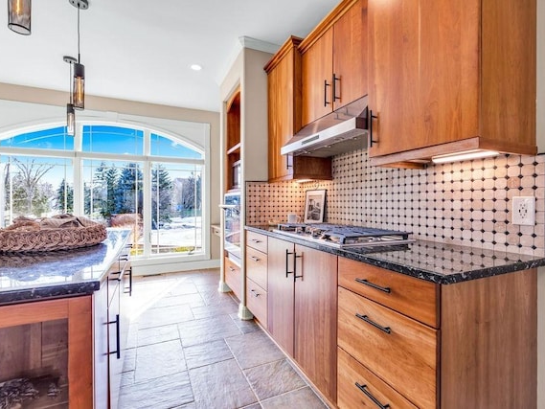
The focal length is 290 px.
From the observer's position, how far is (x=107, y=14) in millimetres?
2415

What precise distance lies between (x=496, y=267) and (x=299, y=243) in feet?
3.32

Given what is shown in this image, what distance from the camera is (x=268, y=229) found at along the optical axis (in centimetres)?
238

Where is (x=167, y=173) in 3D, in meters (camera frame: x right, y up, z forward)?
(-1.71, 0.50, 4.74)

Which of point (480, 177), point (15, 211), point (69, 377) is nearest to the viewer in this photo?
point (69, 377)

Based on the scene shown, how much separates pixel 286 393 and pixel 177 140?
162 inches

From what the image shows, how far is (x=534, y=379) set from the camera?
111 cm

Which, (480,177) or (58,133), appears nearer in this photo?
(480,177)

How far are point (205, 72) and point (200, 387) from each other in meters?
3.23

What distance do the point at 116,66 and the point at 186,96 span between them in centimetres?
107

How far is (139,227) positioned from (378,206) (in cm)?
386

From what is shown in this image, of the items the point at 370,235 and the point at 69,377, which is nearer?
the point at 69,377

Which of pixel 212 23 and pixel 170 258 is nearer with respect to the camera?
pixel 212 23

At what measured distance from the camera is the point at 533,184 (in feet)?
3.73

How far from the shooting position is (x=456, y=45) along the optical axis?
3.52 ft

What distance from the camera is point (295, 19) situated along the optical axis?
2.42 meters

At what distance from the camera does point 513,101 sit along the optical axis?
3.56 ft

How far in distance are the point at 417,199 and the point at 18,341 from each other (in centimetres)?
200

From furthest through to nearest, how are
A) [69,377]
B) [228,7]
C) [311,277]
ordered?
[228,7]
[311,277]
[69,377]

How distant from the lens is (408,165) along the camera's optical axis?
1560 mm

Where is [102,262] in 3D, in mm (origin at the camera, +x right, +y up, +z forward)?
(-667, -231, 1157)

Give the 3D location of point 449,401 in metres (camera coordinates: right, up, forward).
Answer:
(0.58, -0.64, 0.90)

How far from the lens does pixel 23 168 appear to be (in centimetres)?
400
